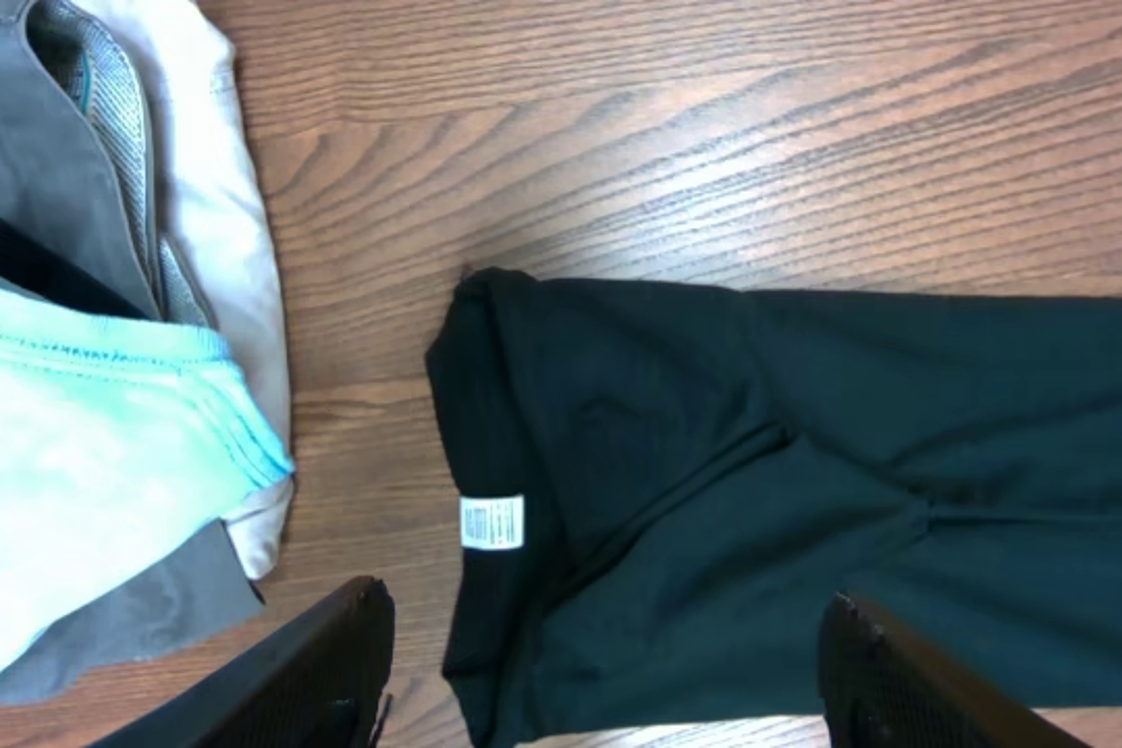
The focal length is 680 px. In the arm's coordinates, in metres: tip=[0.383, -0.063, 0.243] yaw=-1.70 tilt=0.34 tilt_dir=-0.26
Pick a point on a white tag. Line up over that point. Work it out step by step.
White tag: at (491, 516)
Going straight down, the gripper lands at: (586, 386)
Gap right in the image ≈ -0.048 m
Gap up in the image ≈ -0.067 m
Image right, in the arm's axes = (cos(yaw), sin(yaw)) = (cos(-1.70), sin(-1.70)) = (-0.129, -0.992)
Image up, in the arm's axes = (-sin(yaw), cos(yaw)) = (0.992, -0.129)
Move = gap right * image right + gap up * image up = -0.048 * (-0.129, -0.992) + (-0.067) * (0.992, -0.129) = (-0.060, 0.056) m
Target = tip + move = (0.383, -0.063) + (-0.060, 0.056) = (0.323, -0.007) m
Length of the move = sqrt((-0.060)^2 + 0.056^2) = 0.082 m
Lined up to begin with (within 0.02 m)? 0.082 >= 0.02, so no
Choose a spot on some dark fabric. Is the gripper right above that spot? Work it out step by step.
Dark fabric: at (985, 460)
Going straight down, the gripper lands at: (586, 386)
Gap right in the image ≈ 0.210 m
Gap up in the image ≈ -0.040 m
Image right, in the arm's axes = (cos(yaw), sin(yaw)) = (cos(-1.70), sin(-1.70)) = (-0.129, -0.992)
Image up, in the arm's axes = (-sin(yaw), cos(yaw)) = (0.992, -0.129)
Move = gap right * image right + gap up * image up = 0.210 * (-0.129, -0.992) + (-0.040) * (0.992, -0.129) = (-0.067, -0.203) m
Target = tip + move = (0.383, -0.063) + (-0.067, -0.203) = (0.316, -0.266) m
Length of the move = sqrt((-0.067)^2 + (-0.203)^2) = 0.214 m
Lined up (within 0.02 m)? 0.214 >= 0.02, so no
